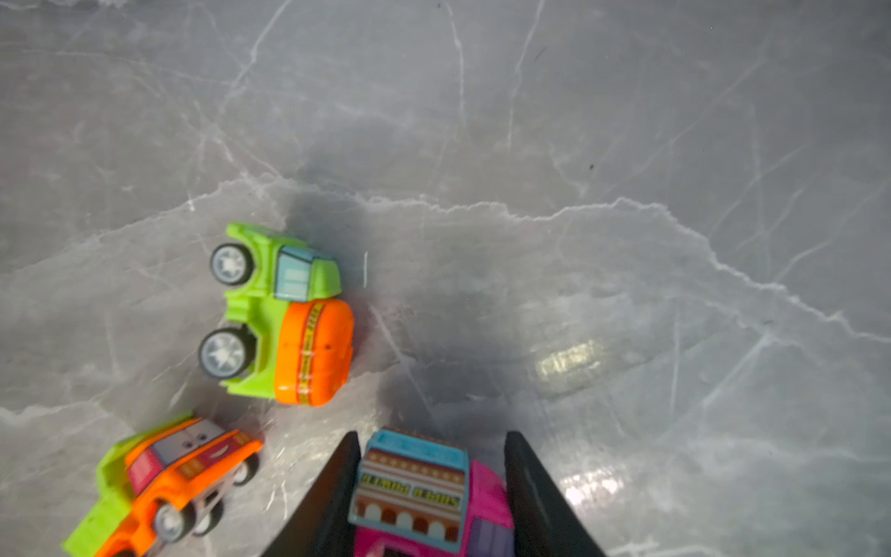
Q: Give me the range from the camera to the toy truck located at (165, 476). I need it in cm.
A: 9.0 cm
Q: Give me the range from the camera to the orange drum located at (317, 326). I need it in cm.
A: 8.8 cm
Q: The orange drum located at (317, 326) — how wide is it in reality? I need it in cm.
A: 2.1 cm
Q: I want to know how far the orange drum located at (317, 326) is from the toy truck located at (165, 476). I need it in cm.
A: 6.0 cm
